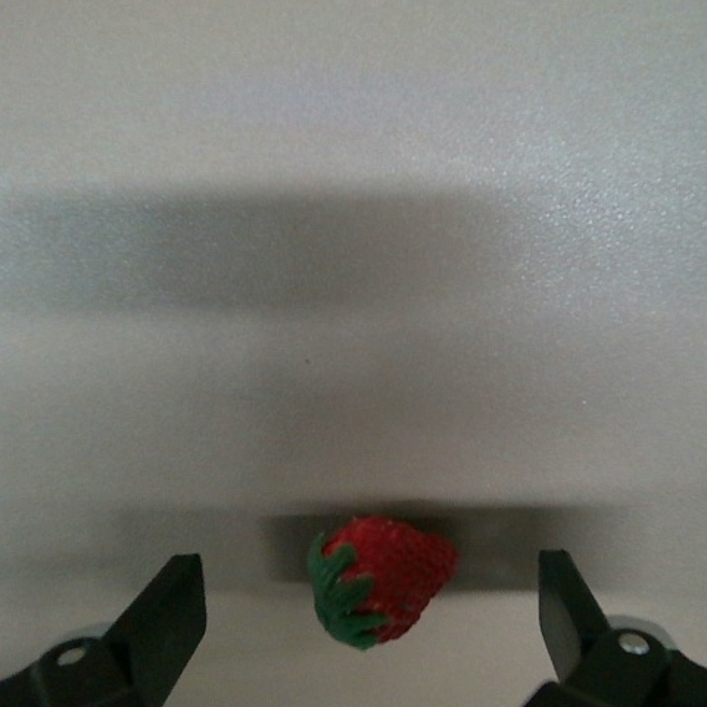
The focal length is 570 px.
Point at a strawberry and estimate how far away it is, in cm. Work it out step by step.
Location: (379, 570)
Opposite edges: (327, 630), (408, 525)
Span in pixels = √((408 - 327)² + (630 - 525)²) = 133 px
Real span ≈ 3.3 cm
Distance = focal length · real span / span in pixels = 570 · 3.3 / 133 = 14.1 cm
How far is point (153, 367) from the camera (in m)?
0.159
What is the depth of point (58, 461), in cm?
16.6
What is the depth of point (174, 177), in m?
0.149
